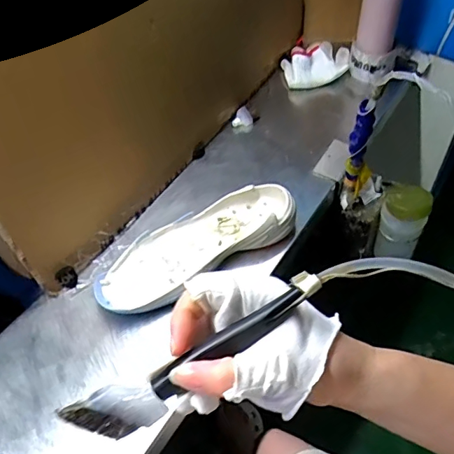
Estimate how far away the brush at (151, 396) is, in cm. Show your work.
Edge pixels: (73, 426), (322, 285)
Actual size across the view ≈ 16.4 cm
Size in the image = sqrt((322 - 73)^2 + (426 - 285)^2) = 286 px
Focal length ≈ 480 px
Depth = focal length * actual size / size in the image = 480 * 16.4 / 286 = 27.5 cm
